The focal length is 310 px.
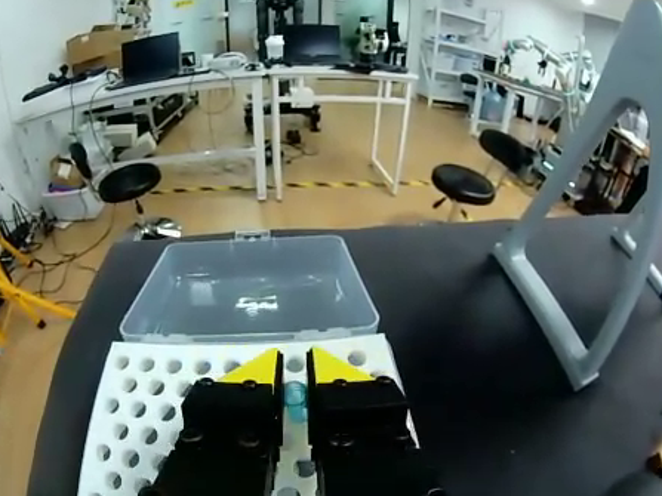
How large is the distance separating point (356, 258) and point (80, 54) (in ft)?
9.47

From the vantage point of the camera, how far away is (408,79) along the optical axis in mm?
1443

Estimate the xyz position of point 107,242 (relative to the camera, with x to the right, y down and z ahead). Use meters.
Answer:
(-1.205, -0.019, 1.397)

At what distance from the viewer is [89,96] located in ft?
3.64

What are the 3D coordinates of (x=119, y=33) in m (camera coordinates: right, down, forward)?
(-2.005, -2.112, 2.007)

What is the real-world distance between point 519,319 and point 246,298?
0.22 meters

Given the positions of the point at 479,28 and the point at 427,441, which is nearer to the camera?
the point at 427,441

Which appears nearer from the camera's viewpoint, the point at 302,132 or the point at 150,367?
the point at 150,367

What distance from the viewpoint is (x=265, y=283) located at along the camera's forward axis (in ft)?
0.71

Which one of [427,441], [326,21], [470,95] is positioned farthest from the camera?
[326,21]

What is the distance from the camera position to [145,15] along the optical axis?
9.565 ft

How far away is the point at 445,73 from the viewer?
3662 millimetres

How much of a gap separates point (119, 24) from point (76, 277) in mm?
3196

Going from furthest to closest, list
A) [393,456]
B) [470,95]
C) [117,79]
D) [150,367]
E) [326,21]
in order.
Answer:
1. [326,21]
2. [470,95]
3. [117,79]
4. [150,367]
5. [393,456]

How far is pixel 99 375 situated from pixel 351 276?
0.613 ft

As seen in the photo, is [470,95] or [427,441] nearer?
[427,441]

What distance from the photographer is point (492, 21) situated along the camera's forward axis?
11.151 feet

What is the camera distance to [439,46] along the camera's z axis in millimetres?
3545

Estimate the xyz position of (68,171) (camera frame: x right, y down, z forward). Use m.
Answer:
(-1.527, -0.444, 1.333)

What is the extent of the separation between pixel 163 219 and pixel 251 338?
1.66 m

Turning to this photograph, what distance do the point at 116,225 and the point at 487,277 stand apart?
186.5 cm

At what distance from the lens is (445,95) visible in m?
3.93

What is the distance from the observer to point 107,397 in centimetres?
9.6
